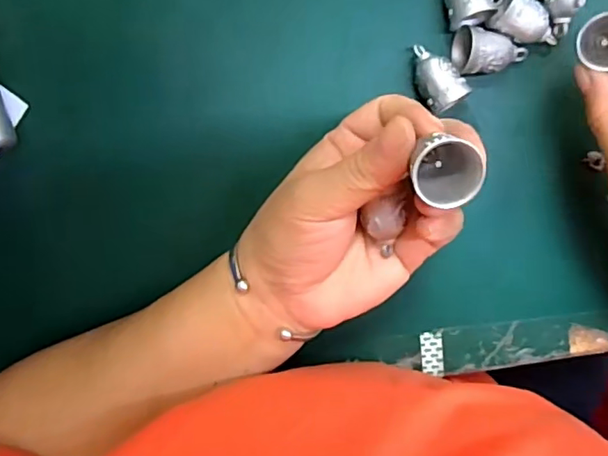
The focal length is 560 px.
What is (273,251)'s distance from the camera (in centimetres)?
23.8

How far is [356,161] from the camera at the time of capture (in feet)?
0.709

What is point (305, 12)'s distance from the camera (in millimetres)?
303

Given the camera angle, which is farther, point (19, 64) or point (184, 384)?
point (19, 64)

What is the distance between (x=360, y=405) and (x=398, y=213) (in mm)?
85

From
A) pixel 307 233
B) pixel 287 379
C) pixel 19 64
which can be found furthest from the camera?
pixel 19 64

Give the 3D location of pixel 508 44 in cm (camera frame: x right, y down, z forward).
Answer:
(10.7, -9.6, 29.0)

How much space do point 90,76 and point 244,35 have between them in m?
0.089

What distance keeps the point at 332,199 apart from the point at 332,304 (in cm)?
5.4

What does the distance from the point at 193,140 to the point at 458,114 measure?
0.150 meters

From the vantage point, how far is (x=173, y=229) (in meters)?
0.323

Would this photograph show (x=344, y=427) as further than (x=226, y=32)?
No

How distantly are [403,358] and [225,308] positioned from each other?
12.4 centimetres

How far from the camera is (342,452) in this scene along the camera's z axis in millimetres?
217

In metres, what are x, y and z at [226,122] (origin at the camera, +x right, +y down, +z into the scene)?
(-0.044, -0.059, 0.312)

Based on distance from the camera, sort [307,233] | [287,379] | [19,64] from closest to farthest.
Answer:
1. [307,233]
2. [287,379]
3. [19,64]

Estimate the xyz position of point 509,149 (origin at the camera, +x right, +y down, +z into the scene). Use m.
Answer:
(0.116, -0.045, 0.315)

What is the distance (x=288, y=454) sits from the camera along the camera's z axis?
213mm

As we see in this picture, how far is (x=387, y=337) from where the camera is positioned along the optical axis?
1.068 feet

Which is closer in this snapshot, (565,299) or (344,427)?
(344,427)

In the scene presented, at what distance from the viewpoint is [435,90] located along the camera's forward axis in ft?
0.950

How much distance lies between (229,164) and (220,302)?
0.090 meters

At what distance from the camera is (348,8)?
11.89 inches
